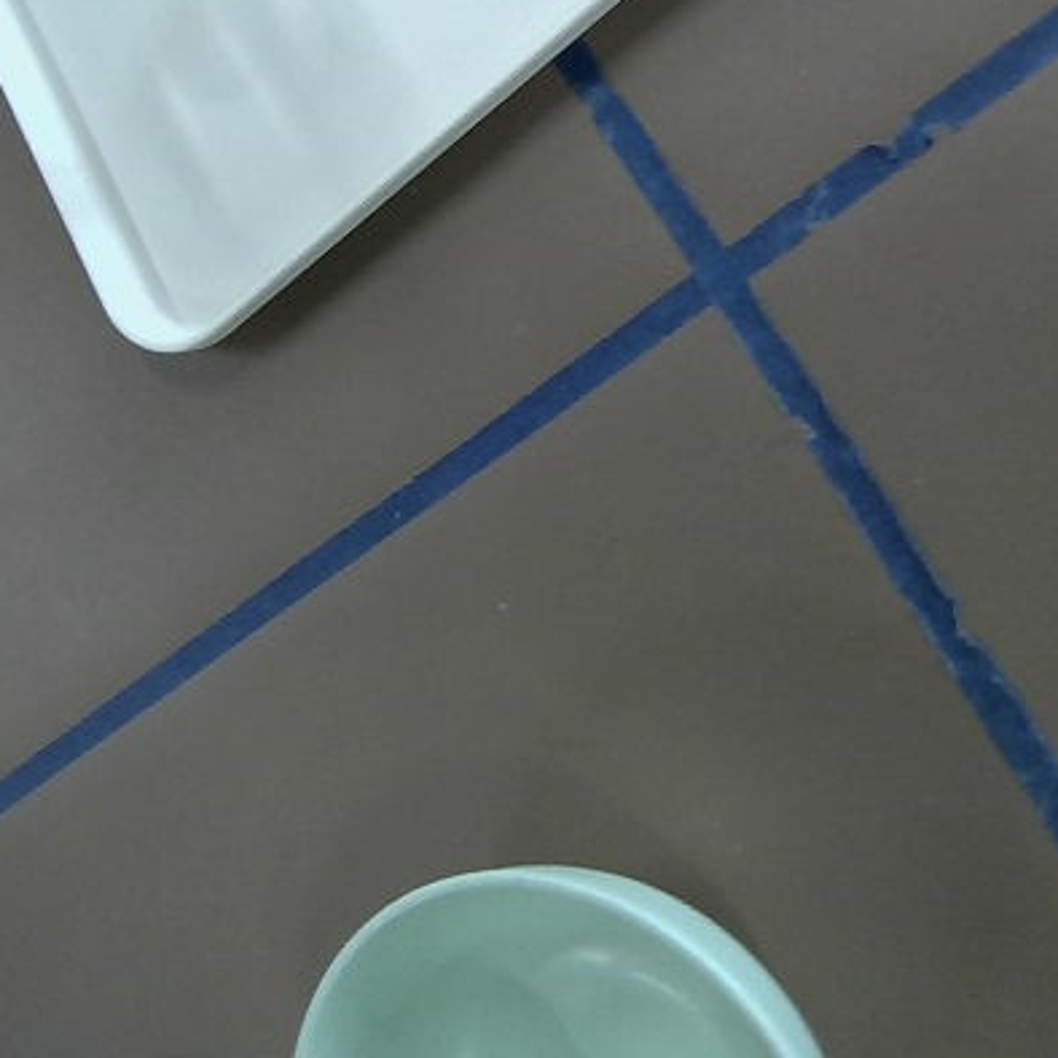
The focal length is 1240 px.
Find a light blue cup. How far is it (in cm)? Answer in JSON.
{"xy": [533, 962], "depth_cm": 32.0}
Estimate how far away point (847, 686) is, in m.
0.299
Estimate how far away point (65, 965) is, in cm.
41.0
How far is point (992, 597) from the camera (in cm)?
28.5
